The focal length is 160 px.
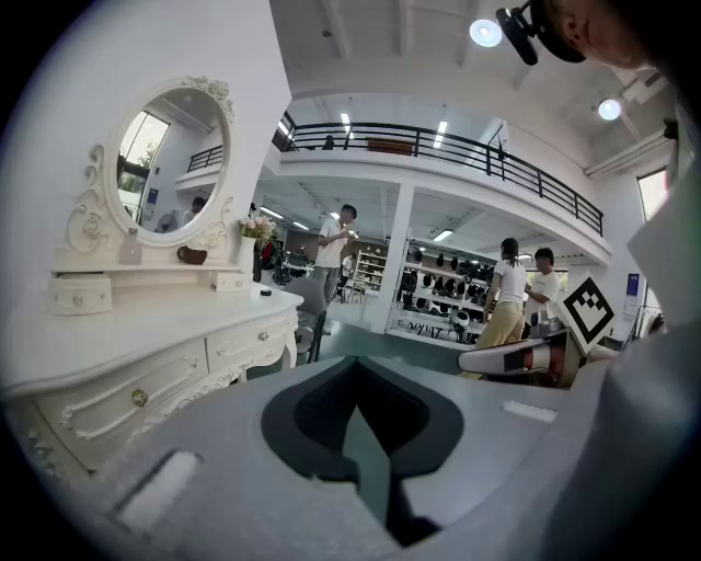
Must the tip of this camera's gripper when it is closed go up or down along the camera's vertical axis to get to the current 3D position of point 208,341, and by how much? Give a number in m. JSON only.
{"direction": "down", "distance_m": 0.112}

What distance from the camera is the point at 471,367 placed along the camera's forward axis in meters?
0.156

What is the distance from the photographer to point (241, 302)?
51.7 centimetres

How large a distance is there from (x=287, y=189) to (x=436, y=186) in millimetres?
3356

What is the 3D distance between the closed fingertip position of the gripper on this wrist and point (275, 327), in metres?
0.579

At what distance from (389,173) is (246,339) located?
9.170 ft

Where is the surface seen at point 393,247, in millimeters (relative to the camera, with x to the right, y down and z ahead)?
(604, -440, 2388)

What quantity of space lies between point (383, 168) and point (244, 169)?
7.589ft

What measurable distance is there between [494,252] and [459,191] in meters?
2.801

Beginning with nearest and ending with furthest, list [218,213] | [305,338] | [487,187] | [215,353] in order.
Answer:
[215,353] → [218,213] → [305,338] → [487,187]

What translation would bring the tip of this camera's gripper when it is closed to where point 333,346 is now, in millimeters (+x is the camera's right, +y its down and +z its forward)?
(-235, 767, 1721)

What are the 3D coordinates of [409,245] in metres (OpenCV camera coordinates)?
(0.882, -0.484, 2.499)

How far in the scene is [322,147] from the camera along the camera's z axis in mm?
2778

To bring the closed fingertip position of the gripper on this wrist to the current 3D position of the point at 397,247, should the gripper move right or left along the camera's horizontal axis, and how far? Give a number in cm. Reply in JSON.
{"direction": "right", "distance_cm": 64.3}

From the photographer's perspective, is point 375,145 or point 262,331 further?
point 375,145

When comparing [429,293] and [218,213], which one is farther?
[429,293]

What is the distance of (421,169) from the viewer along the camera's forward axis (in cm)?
219.9

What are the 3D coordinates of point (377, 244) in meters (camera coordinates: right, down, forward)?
(0.737, -0.965, 4.916)

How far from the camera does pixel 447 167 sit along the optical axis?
207.5cm

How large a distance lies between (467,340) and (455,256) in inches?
59.32

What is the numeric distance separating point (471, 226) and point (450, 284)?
4.929ft

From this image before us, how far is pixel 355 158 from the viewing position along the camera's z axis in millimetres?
2395

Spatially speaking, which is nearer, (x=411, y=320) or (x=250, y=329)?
(x=250, y=329)

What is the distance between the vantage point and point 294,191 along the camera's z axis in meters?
3.663

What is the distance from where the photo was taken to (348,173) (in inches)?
98.44

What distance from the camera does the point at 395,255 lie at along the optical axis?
2.387 m

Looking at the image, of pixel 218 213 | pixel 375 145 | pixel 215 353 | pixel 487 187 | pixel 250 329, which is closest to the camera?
pixel 215 353
